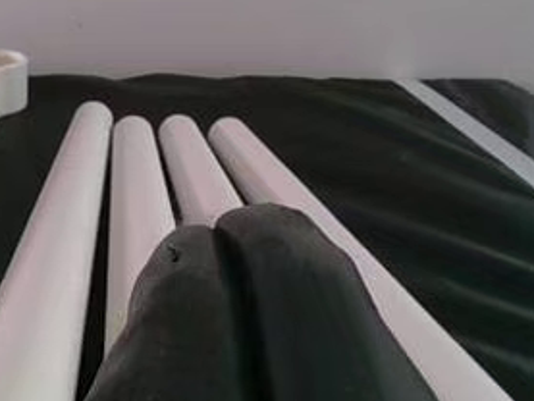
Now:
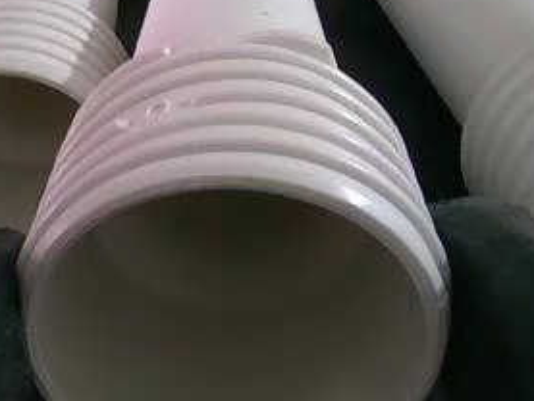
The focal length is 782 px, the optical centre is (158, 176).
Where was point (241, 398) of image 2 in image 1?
out of view
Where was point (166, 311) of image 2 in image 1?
out of view
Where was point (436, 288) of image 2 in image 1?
out of view
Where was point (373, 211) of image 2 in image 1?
out of view
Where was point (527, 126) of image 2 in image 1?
out of view
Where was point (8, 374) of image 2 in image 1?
on the gripper
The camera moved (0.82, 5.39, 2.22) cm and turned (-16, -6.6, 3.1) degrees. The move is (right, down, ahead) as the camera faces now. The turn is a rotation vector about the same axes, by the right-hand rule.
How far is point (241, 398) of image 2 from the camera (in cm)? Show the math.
Match in image 1: out of view, so can't triangulate
Depth by eye ≈ 9.8 cm
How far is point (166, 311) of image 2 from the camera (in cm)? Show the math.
Match in image 1: out of view, so can't triangulate
Depth by eye ≈ 10.9 cm
